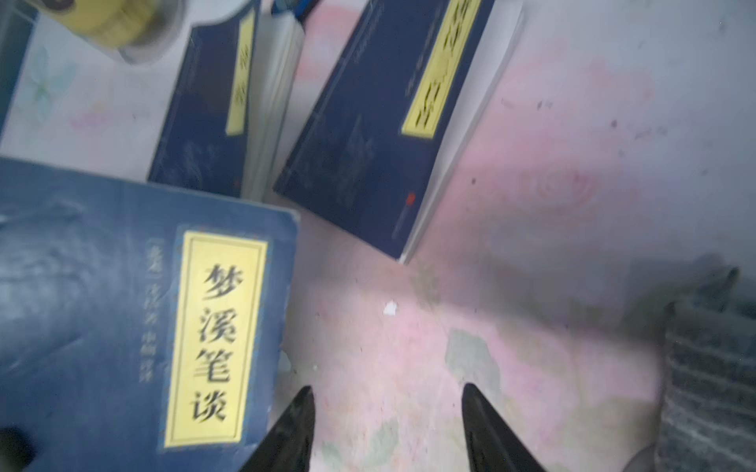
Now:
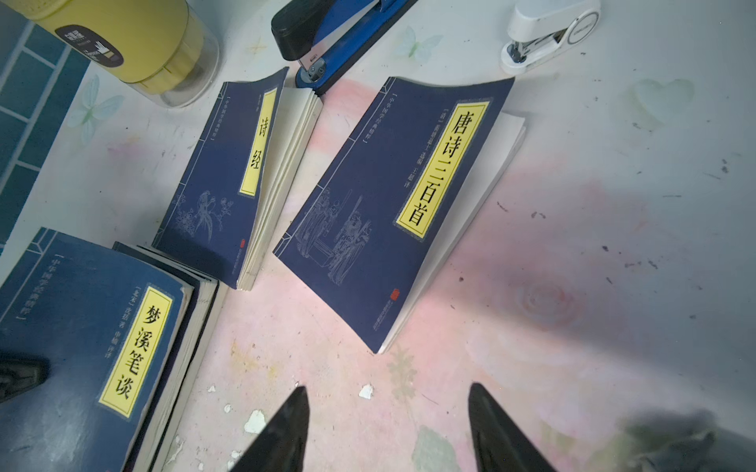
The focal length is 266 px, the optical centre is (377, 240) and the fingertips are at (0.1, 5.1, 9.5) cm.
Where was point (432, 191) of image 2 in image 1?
[436, 89]
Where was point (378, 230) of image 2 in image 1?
[383, 144]
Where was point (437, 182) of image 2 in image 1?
[441, 78]
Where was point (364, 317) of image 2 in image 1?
[380, 230]
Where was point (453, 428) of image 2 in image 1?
[483, 323]
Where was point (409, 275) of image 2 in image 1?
[422, 179]
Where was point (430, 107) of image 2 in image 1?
[422, 9]
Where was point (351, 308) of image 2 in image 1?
[366, 225]
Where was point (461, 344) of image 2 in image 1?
[481, 243]
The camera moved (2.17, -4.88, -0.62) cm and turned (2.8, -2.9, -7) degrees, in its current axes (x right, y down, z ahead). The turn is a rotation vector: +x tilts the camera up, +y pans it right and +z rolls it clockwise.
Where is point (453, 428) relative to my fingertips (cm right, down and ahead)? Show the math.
Same point in image 1: (483, 323)
Lens distortion: small, but non-square pixels can throw off triangulation
Estimated depth ~ 18.0 cm
Right of the camera ~ 5.1 cm
Down from the camera ~ 11.9 cm
Offset = (right, down, depth) - fingertips = (5.1, 11.9, 18.0) - (0.1, 5.1, 9.5) = (5.0, 6.8, 8.5) cm
Is that point where the fingertips would close? no
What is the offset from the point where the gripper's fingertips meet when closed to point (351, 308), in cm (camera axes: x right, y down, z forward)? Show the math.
Same point in image 1: (366, 225)
Lens distortion: small, but non-square pixels can throw off triangulation
Estimated depth ~ 20.4 cm
Right of the camera ~ -2.0 cm
Down from the camera ~ 4.9 cm
Offset = (right, down, depth) - fingertips = (-2.0, 4.9, 20.4) - (0.1, 5.1, 9.5) = (-2.1, -0.2, 10.9) cm
Is that point where the fingertips would close? no
